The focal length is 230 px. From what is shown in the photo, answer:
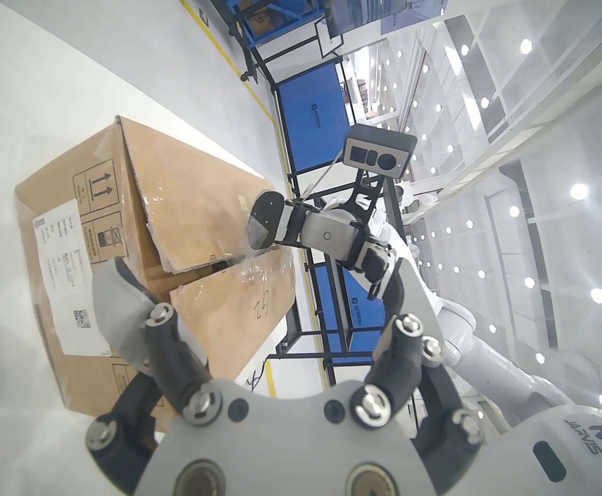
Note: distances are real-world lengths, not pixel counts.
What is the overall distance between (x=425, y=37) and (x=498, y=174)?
2.739m

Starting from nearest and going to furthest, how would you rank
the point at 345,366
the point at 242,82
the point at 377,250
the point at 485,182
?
1. the point at 377,250
2. the point at 242,82
3. the point at 345,366
4. the point at 485,182

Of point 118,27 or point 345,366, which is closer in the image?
point 118,27

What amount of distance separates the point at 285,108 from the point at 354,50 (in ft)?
3.949

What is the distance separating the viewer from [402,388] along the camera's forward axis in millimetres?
61

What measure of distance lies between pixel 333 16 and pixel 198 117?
1806mm

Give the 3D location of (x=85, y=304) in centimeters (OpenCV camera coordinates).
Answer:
(-16.6, 4.3, 17.6)

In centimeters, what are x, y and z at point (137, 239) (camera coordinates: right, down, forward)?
(-10.3, -0.8, 15.2)

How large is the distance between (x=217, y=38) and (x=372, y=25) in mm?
1917

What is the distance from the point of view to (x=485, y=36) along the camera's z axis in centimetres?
288.6

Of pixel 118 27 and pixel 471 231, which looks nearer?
pixel 118 27

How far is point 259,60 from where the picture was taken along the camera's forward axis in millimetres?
2829

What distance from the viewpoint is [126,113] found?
0.328 metres

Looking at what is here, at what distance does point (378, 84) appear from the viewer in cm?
449.0

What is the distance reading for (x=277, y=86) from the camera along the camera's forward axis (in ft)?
11.246

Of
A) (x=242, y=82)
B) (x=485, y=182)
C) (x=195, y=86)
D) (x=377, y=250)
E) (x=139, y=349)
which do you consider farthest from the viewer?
(x=485, y=182)

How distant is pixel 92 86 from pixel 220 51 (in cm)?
244.6

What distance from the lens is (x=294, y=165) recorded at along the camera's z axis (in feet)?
11.011

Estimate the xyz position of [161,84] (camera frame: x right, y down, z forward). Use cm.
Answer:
(-75.2, -100.1, 128.0)

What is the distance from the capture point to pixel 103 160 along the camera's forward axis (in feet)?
0.507

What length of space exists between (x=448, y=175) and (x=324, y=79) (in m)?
2.987

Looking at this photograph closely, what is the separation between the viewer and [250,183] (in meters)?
0.328

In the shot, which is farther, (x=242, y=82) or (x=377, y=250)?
(x=242, y=82)
